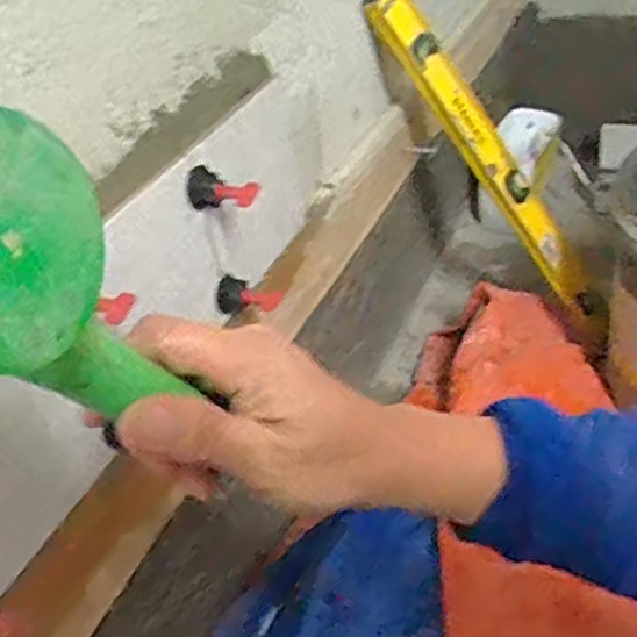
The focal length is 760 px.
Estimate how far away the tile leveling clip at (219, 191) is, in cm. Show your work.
Edges: (186, 178), (255, 200)
Physical size ≈ 5.3 cm
Size in pixels = √((255 - 186)² + (200 - 178)²) = 72 px
Depth = focal length × physical size / size in pixels = 760 × 5.3 / 72 = 55.9 cm
